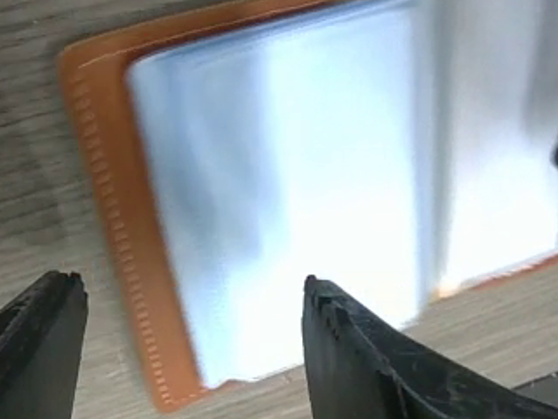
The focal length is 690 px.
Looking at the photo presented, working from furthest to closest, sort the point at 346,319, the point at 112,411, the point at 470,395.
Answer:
the point at 112,411, the point at 346,319, the point at 470,395

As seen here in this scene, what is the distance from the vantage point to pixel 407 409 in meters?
0.078

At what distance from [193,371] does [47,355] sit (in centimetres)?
8.0

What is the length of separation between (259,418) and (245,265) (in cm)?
6.5

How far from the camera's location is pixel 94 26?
0.131m

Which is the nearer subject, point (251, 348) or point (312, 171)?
point (312, 171)

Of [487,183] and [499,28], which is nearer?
[499,28]

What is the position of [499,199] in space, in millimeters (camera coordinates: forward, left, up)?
(194, -60, 3)

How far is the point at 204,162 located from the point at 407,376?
7.7 centimetres

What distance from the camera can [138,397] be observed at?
18.6cm

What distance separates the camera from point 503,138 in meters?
0.183

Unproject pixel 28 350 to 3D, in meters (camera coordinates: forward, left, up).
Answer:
(0.098, 0.037, -0.021)

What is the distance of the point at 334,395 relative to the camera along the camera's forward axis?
0.368 ft

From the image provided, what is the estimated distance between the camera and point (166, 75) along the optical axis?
138mm

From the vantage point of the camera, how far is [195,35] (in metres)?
0.138

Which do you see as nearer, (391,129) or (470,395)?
(470,395)

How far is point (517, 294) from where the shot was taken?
23.0 cm

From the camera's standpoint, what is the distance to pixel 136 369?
180mm

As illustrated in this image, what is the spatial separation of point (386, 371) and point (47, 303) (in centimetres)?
6.3

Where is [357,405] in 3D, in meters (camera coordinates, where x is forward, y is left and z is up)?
(0.098, -0.011, -0.028)

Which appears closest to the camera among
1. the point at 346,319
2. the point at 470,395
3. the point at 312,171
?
the point at 470,395

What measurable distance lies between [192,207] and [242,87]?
0.031 meters
